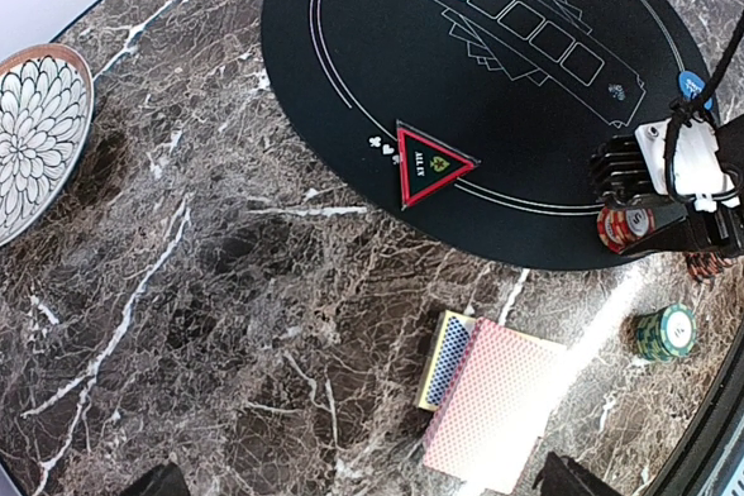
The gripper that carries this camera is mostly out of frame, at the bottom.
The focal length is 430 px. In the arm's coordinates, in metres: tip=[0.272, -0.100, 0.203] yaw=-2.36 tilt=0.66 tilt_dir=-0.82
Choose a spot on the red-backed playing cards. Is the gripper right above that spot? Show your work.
Red-backed playing cards: pixel (497, 404)
Spot straight below the gripper: (354, 412)
Gap right in the image ≈ 0.087 m
Gap up in the image ≈ 0.004 m
Image right, in the arm's axes = (cos(yaw), sin(yaw)) = (cos(-2.36), sin(-2.36)) = (-0.710, -0.704)
Image up, in the arm's axes = (-sin(yaw), cos(yaw)) = (0.704, -0.710)
Move = gap right × image right + gap up × image up = 0.087 × (-0.710, -0.704) + 0.004 × (0.704, -0.710) = (-0.059, -0.064) m
New position = tip + move = (0.272, -0.100) + (-0.059, -0.064) = (0.213, -0.164) m
Distance to move = √((-0.059)² + (-0.064)²) = 0.087 m
Lined up (within 0.02 m)? 0.087 ≥ 0.02, so no
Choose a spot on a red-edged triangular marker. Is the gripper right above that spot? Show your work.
Red-edged triangular marker: pixel (430, 166)
Spot straight below the gripper: (354, 412)
Gap right in the image ≈ 0.057 m
Gap up in the image ≈ 0.171 m
Image right, in the arm's axes = (cos(yaw), sin(yaw)) = (cos(-2.36), sin(-2.36)) = (-0.710, -0.704)
Image up, in the arm's axes = (-sin(yaw), cos(yaw)) = (0.704, -0.710)
Move = gap right × image right + gap up × image up = 0.057 × (-0.710, -0.704) + 0.171 × (0.704, -0.710) = (0.080, -0.162) m
New position = tip + move = (0.272, -0.100) + (0.080, -0.162) = (0.352, -0.262) m
Distance to move = √(0.080² + (-0.162)²) = 0.181 m
Lined up (within 0.02 m)? 0.181 ≥ 0.02, so no
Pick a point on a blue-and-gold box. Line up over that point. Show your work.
Blue-and-gold box: pixel (446, 358)
Spot straight below the gripper: (354, 412)
Gap right in the image ≈ 0.058 m
Gap up in the image ≈ 0.034 m
Image right, in the arm's axes = (cos(yaw), sin(yaw)) = (cos(-2.36), sin(-2.36)) = (-0.710, -0.704)
Image up, in the arm's axes = (-sin(yaw), cos(yaw)) = (0.704, -0.710)
Move = gap right × image right + gap up × image up = 0.058 × (-0.710, -0.704) + 0.034 × (0.704, -0.710) = (-0.017, -0.065) m
New position = tip + move = (0.272, -0.100) + (-0.017, -0.065) = (0.255, -0.165) m
Distance to move = √((-0.017)² + (-0.065)²) = 0.067 m
Lined up to begin with (within 0.02 m)? 0.067 ≥ 0.02, so no
